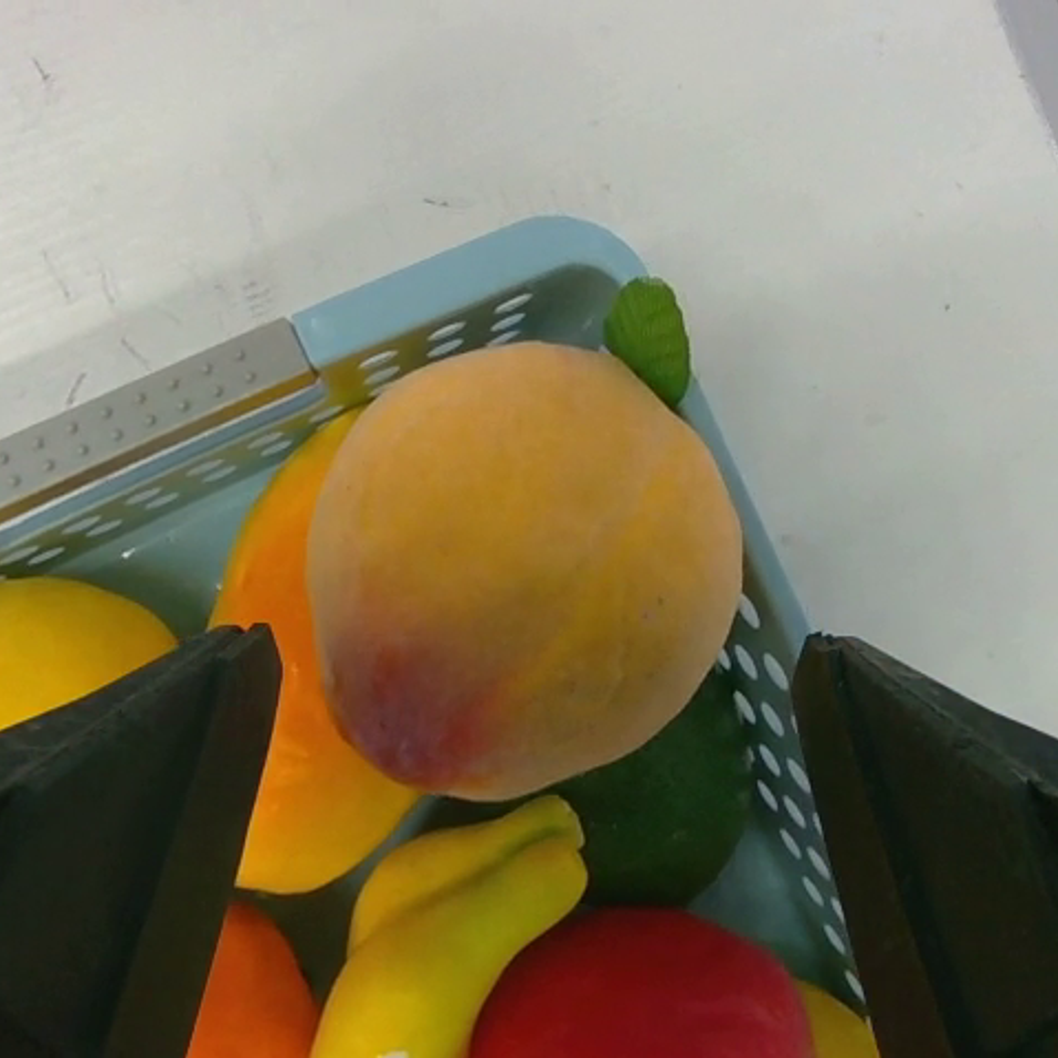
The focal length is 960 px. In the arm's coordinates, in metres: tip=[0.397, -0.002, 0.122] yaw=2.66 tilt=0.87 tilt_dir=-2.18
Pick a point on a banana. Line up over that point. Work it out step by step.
Banana: at (473, 906)
Spot straight below the gripper: (532, 646)
Gap right in the picture ≈ -0.006 m
Gap up in the picture ≈ -0.057 m
Picture right, in the arm's axes = (cos(yaw), sin(yaw)) = (cos(2.66), sin(2.66)) = (-0.886, 0.463)
Picture up, in the arm's axes = (-sin(yaw), cos(yaw)) = (-0.463, -0.886)
Move = gap right × picture right + gap up × picture up = -0.006 × (-0.886, 0.463) + (-0.057) × (-0.463, -0.886) = (0.032, 0.048) m
Target = tip + move = (0.397, -0.002) + (0.032, 0.048) = (0.429, 0.046) m
Length of the move = √(0.032² + 0.048²) = 0.058 m
Lined up before moving (within 0.02 m)? 0.058 ≥ 0.02, so no
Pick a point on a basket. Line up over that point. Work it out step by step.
Basket: at (87, 431)
Spot straight below the gripper: (532, 646)
Gap right in the picture ≈ -0.075 m
Gap up in the picture ≈ 0.035 m
Picture right, in the arm's axes = (cos(yaw), sin(yaw)) = (cos(2.66), sin(2.66)) = (-0.886, 0.463)
Picture up, in the arm's axes = (-sin(yaw), cos(yaw)) = (-0.463, -0.886)
Move = gap right × picture right + gap up × picture up = -0.075 × (-0.886, 0.463) + 0.035 × (-0.463, -0.886) = (0.050, -0.066) m
Target = tip + move = (0.397, -0.002) + (0.050, -0.066) = (0.447, -0.068) m
Length of the move = √(0.050² + (-0.066)²) = 0.083 m
Lined up before moving (within 0.02 m)? 0.083 ≥ 0.02, so no
